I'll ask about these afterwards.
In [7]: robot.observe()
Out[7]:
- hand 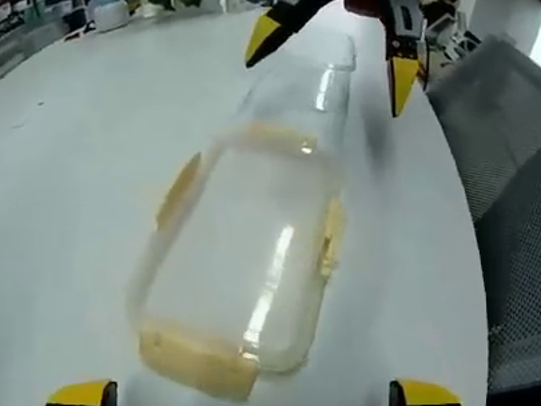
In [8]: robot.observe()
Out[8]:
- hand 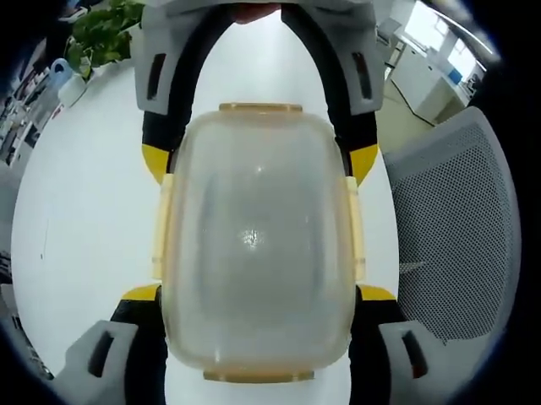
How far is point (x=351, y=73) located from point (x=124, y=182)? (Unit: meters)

Straight-line distance, point (x=351, y=73) to point (x=124, y=182): 0.246 meters.

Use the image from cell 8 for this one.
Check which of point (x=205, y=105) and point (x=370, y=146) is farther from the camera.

Of point (x=205, y=105) and point (x=370, y=146), the camera is farther from point (x=205, y=105).

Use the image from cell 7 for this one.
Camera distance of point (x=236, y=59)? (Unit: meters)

The range from the camera to point (x=236, y=59) is 0.393 meters.

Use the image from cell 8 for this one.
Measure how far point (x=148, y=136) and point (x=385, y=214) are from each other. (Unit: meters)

The distance from point (x=148, y=136) to point (x=385, y=214) is 0.234 meters.

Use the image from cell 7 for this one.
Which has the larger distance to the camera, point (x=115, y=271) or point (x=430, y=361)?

Given point (x=115, y=271) and point (x=430, y=361), the farther one from the lens is point (x=115, y=271).

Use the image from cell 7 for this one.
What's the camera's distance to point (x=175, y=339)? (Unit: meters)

The photo places point (x=175, y=339) at a depth of 0.130 meters.

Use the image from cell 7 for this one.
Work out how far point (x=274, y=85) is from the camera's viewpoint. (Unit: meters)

The depth of point (x=274, y=85) is 0.330 meters.

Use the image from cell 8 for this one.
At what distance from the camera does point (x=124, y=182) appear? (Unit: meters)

The distance between the lens and point (x=124, y=182) is 0.170 meters.

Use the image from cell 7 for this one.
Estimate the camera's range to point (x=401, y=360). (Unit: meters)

Measured from the camera, point (x=401, y=360) is 0.133 meters away.

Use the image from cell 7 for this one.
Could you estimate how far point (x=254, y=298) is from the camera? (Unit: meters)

From the look of it, point (x=254, y=298) is 0.155 meters from the camera.

